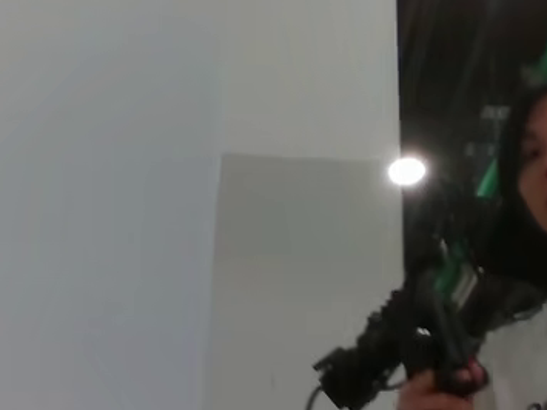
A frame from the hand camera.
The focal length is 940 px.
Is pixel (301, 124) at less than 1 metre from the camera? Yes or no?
no
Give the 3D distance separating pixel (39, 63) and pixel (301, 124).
1.181 metres
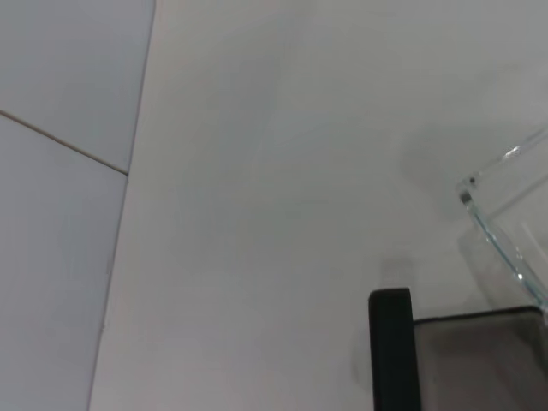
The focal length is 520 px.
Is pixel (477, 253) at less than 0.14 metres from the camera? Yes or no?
no
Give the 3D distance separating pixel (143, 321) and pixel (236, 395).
0.111 metres
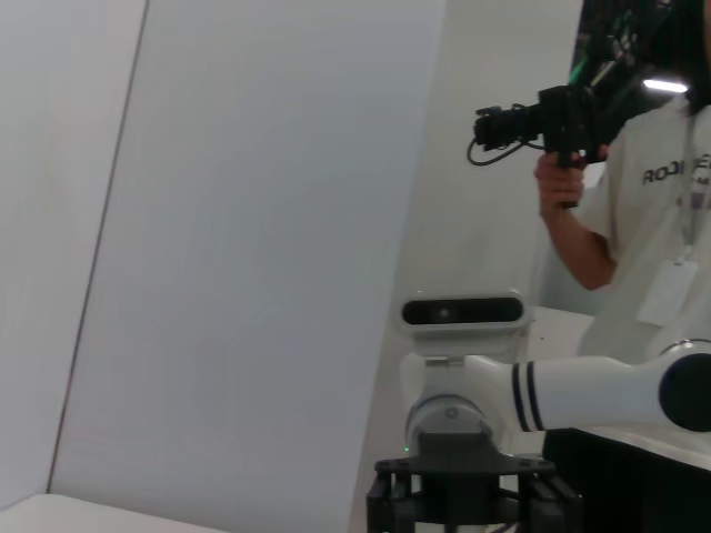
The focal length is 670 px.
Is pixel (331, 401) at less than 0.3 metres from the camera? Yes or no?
no
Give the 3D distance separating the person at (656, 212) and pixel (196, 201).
0.703 metres
